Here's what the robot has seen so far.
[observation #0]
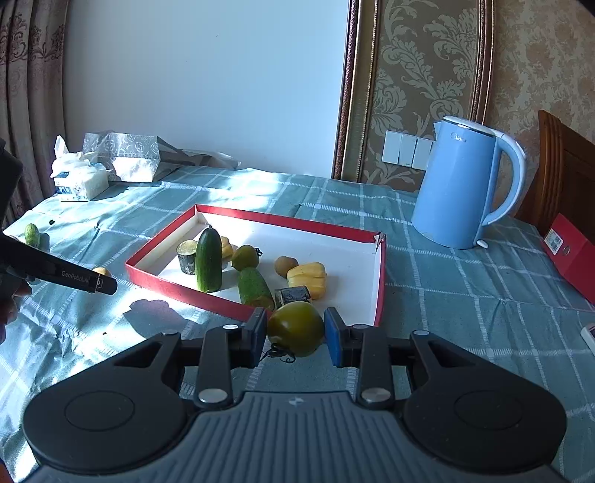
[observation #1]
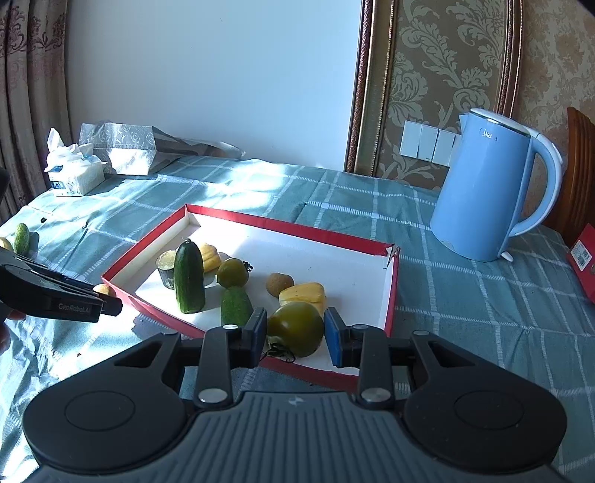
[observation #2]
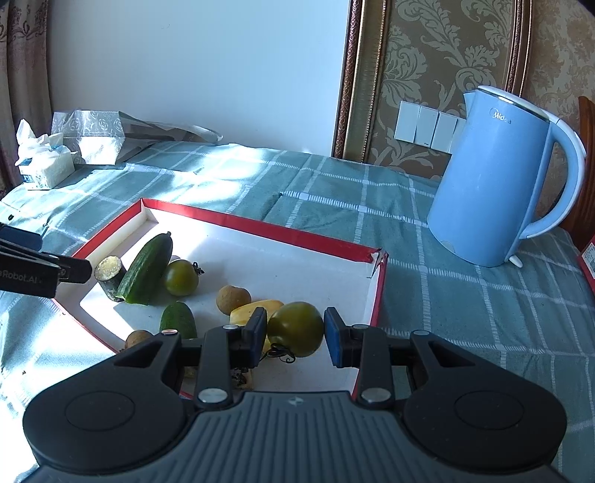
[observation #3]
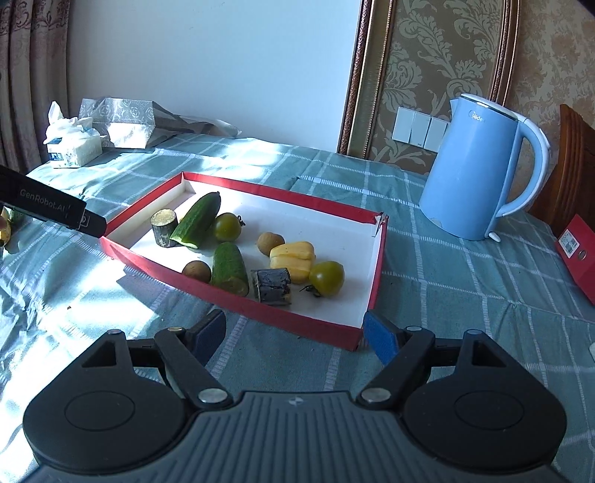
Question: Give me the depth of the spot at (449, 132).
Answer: Around 394 mm.

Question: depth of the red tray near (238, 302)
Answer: Around 239 mm.

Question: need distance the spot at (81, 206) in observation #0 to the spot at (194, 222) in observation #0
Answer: Around 336 mm.

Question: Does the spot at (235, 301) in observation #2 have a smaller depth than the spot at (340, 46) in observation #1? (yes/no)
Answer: Yes.

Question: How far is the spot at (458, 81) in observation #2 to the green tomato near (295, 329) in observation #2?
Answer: Around 603 mm.

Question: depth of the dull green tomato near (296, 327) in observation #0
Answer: Around 133 mm.

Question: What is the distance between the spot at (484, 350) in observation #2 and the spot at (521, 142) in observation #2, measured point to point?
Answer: Around 241 mm.

